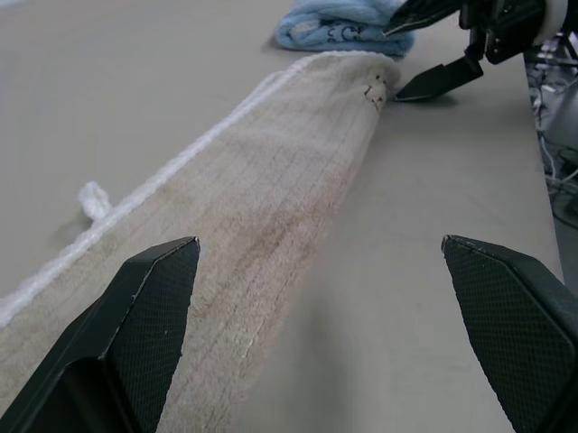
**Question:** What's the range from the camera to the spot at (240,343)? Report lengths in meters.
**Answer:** 0.140 meters, roughly.

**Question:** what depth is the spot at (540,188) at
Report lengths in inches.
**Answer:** 8.4 inches, roughly.

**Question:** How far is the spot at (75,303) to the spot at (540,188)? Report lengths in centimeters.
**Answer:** 25.8 centimeters

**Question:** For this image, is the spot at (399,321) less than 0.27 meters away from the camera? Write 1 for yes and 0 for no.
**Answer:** 1

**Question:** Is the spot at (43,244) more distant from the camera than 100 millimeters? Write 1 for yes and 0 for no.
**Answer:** 1

